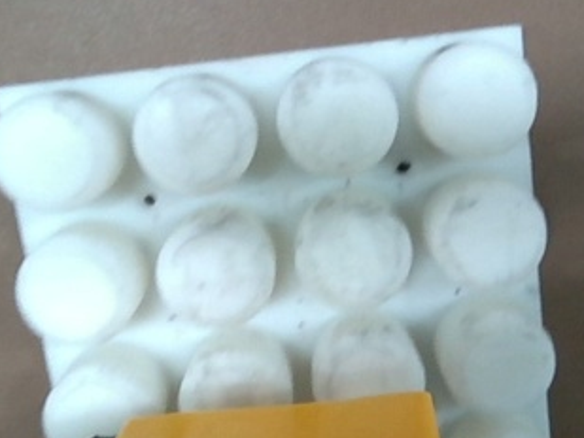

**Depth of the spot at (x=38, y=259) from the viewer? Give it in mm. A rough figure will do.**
167 millimeters, roughly.

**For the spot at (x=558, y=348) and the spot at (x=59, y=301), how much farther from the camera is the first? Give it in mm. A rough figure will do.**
Just about 28 millimeters.

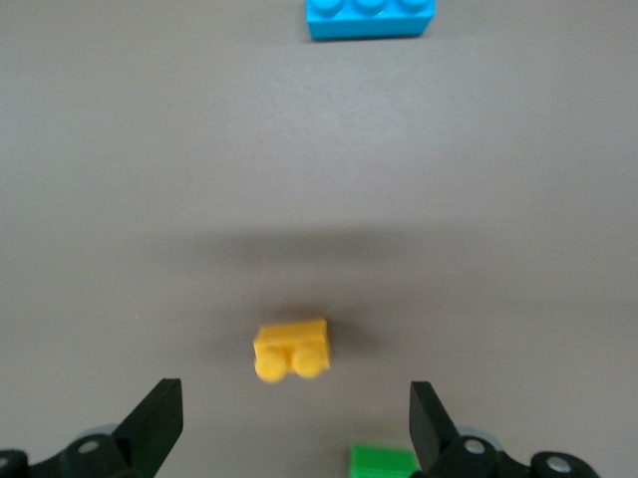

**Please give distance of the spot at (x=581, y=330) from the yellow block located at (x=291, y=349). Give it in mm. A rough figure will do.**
Looks like 274 millimeters.

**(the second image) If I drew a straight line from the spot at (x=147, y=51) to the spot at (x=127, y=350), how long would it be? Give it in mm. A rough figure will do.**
I get 277 millimeters.

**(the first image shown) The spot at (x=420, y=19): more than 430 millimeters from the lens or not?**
nope

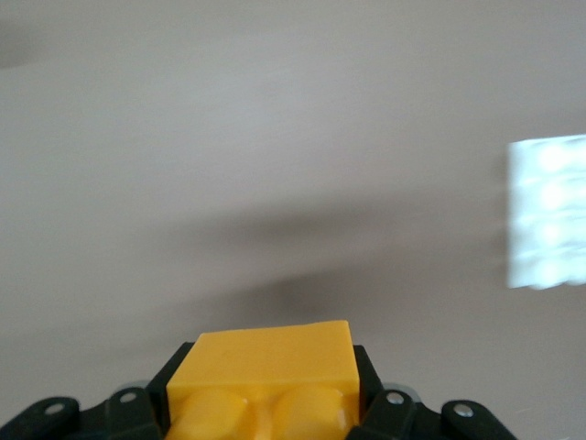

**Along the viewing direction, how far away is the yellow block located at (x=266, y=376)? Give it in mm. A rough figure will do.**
Close to 116 millimeters.

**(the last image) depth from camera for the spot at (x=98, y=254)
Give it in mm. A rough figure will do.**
I'd estimate 285 millimeters.

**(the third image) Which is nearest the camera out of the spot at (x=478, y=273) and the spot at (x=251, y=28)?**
The spot at (x=251, y=28), it seems.

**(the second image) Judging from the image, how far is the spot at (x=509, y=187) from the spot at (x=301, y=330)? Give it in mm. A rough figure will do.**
Estimated: 224 millimeters.

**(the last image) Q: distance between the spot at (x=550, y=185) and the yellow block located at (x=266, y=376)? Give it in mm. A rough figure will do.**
Just about 301 millimeters.

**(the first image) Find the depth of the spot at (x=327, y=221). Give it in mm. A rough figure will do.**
The spot at (x=327, y=221) sits about 165 millimeters away.

